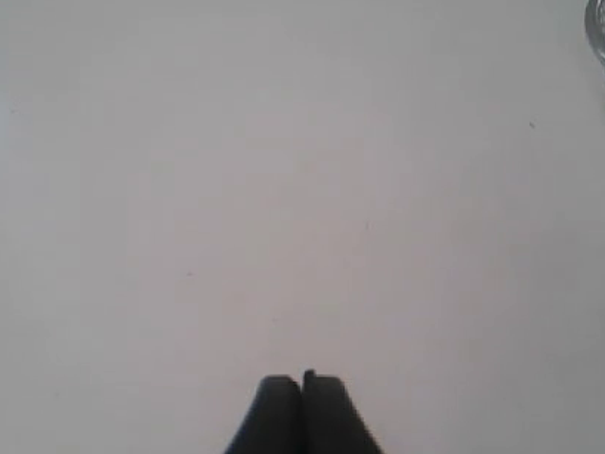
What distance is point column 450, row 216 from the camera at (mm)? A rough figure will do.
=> Approximately 346 mm.
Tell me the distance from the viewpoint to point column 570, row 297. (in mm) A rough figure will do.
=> Approximately 302 mm.
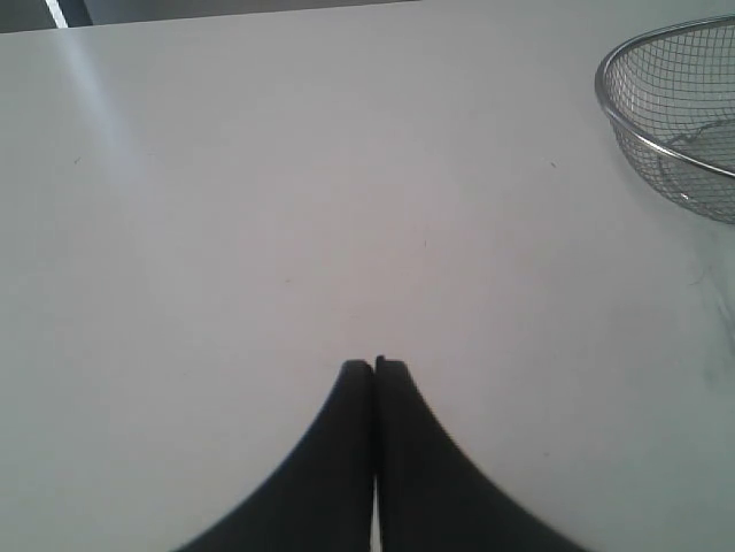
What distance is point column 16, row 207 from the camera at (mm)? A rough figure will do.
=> Approximately 397 mm.
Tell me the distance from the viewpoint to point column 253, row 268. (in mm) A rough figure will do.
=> Approximately 335 mm.
